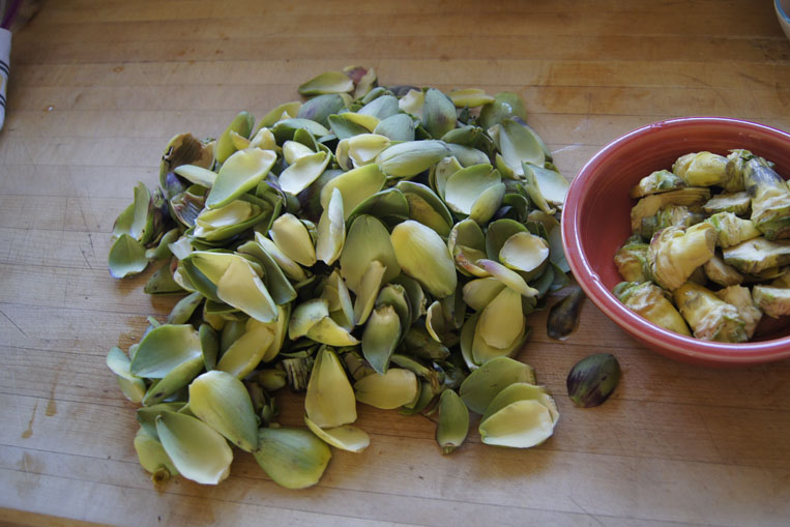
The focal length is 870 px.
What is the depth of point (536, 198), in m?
0.550
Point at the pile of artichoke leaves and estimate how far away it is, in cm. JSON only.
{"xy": [343, 275], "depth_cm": 51.0}
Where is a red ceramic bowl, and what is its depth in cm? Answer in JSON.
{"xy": [718, 136], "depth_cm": 53.2}
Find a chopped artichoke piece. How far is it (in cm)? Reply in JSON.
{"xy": [766, 254], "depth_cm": 47.0}
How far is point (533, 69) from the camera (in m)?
0.678
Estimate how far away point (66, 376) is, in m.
0.540
